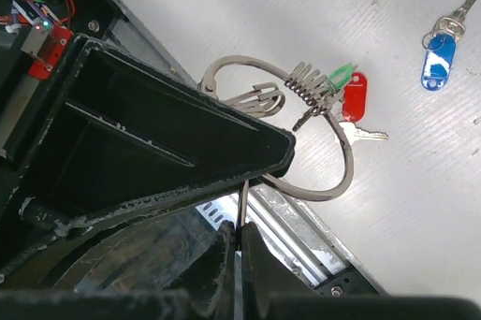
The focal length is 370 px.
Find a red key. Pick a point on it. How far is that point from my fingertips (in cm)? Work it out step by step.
Where the fingertips would meet: pixel (239, 224), depth ≈ 14.9 cm
Red key: pixel (355, 106), depth ≈ 36.7 cm
Forward = object depth - fingertip depth = 36.7 - 14.9 = 21.8 cm
Right of the fingertips ≈ 11.5 cm
Down from the fingertips ≈ -9.4 cm
Total distance = sqrt(forward^2 + right^2 + down^2) = sqrt(21.8^2 + 11.5^2 + (-9.4)^2) = 26.4 cm
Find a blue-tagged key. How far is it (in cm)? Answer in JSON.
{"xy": [448, 31], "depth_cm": 31.7}
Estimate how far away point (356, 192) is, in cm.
40.2
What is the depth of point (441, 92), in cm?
33.7
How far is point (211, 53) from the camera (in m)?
0.407
